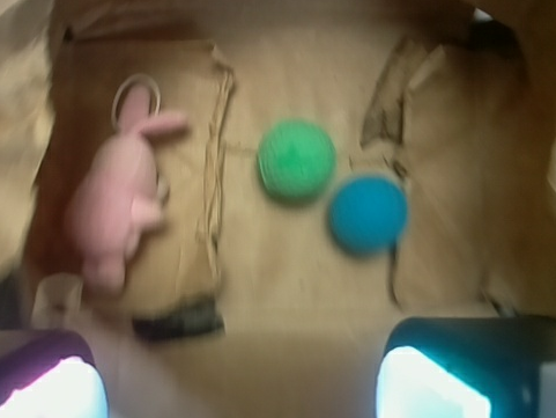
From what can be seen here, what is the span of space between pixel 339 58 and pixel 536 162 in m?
0.12

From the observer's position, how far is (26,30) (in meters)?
0.11

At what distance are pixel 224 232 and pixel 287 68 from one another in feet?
0.33

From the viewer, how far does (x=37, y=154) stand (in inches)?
4.37

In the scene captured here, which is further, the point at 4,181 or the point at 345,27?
the point at 345,27

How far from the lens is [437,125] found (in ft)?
0.75

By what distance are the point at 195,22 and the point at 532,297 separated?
9.18 inches

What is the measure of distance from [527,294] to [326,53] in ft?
0.56

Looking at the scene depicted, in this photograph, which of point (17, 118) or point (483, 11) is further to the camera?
point (483, 11)

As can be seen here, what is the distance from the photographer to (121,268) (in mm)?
183

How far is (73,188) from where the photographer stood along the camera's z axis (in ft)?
0.66

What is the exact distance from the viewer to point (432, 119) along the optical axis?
0.23 meters

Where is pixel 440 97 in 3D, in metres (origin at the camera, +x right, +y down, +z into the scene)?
(0.093, -0.063, 0.226)

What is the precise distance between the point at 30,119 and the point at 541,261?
235 mm

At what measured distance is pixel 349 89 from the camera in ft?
0.76

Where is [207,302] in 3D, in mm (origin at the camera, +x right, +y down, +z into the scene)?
(-37, 50, 202)

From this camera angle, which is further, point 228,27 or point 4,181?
point 228,27

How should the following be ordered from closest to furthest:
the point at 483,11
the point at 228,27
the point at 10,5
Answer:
the point at 10,5, the point at 483,11, the point at 228,27

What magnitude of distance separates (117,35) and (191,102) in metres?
0.06

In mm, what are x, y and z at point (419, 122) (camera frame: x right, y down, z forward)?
(79, -49, 224)

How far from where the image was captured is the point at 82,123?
20.7 centimetres

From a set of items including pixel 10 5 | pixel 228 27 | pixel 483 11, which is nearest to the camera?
pixel 10 5

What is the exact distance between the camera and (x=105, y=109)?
0.685ft
